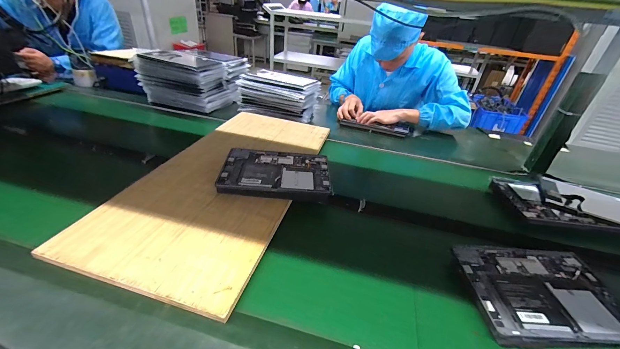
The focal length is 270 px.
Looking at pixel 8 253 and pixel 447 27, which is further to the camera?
pixel 447 27

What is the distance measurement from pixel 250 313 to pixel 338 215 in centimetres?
26.6

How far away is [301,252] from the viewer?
52.4cm

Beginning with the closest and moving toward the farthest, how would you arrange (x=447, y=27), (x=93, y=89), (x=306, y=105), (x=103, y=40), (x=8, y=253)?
(x=8, y=253), (x=306, y=105), (x=93, y=89), (x=103, y=40), (x=447, y=27)

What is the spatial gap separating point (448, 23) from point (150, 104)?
7.853 ft

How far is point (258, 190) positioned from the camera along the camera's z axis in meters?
0.590

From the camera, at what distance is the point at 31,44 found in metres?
1.273

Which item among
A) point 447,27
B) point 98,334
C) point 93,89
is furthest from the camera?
point 447,27

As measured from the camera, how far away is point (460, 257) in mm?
497

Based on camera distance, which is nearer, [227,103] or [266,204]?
[266,204]

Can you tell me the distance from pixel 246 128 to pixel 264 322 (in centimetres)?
62.4

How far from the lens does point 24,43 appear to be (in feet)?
4.056

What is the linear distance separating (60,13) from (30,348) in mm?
1069

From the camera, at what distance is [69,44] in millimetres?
997

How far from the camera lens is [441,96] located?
1.056 metres

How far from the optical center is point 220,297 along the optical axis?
15.75 inches

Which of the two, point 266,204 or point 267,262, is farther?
point 266,204

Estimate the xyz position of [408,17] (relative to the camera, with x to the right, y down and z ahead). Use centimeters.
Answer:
(31.6, -50.2, 87.0)

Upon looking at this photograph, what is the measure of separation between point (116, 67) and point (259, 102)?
0.635 m

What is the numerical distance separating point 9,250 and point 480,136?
1.377 metres

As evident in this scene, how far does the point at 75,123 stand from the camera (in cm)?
120.2

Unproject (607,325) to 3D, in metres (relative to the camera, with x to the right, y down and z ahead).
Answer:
(0.453, 0.229, 0.412)

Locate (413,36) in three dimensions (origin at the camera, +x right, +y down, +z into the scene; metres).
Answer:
(0.352, -0.469, 0.923)
